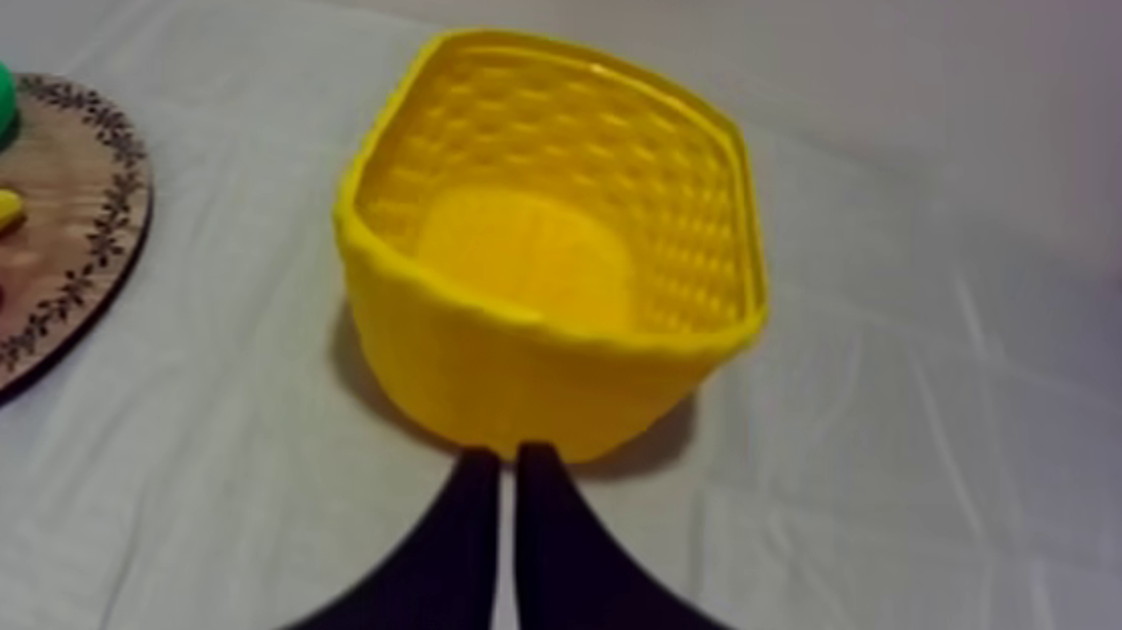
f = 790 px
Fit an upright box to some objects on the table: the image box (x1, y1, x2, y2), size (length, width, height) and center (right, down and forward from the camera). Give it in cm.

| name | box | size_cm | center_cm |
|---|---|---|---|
| yellow plastic basket | [335, 30, 766, 461] | [22.0, 17.9, 10.8] | [-0.4, -3.7, 38.4] |

